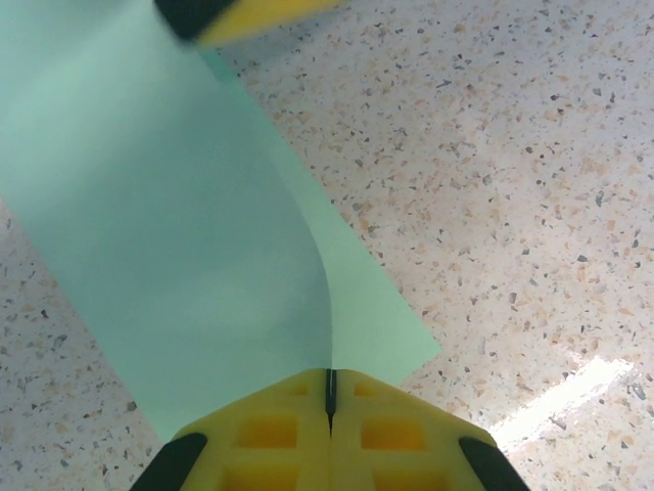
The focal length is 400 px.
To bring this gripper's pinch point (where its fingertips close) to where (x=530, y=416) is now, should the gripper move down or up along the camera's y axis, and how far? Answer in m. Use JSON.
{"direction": "down", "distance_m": 0.020}

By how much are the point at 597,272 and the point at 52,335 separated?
192 millimetres

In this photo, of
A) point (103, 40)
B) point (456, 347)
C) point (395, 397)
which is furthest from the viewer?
point (103, 40)

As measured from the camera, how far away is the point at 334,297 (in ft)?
0.448

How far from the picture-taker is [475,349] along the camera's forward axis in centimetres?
13.0

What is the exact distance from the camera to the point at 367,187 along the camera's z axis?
5.53 inches

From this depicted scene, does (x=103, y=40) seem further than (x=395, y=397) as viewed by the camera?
Yes

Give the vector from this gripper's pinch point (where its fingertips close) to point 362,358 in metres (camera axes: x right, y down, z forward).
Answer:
(0.011, 0.004, 0.040)

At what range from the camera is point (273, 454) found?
5.7cm

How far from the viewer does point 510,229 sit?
134 millimetres

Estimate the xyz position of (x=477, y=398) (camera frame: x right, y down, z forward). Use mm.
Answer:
(49, 50, 128)

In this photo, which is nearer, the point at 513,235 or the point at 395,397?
the point at 395,397

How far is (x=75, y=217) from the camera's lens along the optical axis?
0.150 metres

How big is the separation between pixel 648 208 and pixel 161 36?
188 mm

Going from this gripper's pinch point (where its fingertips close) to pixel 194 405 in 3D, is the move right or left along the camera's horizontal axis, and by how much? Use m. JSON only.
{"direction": "left", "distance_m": 0.047}

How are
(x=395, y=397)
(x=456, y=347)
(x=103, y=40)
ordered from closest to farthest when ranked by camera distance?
(x=395, y=397) < (x=456, y=347) < (x=103, y=40)

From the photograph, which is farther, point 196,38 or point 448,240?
point 448,240

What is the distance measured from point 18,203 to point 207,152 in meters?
0.078

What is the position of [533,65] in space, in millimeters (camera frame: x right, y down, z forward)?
(74, -64, 140)

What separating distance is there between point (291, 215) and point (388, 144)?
43 millimetres

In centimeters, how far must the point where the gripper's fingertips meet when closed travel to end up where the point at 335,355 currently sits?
4.1

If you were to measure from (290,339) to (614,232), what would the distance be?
114mm

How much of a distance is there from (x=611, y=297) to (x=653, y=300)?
0.041 feet

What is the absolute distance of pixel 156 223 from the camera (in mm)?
147

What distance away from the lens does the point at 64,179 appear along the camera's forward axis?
0.153m

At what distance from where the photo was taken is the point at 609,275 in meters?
0.129

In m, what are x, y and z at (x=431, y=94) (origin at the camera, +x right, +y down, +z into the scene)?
(0.038, -0.054, 0.143)
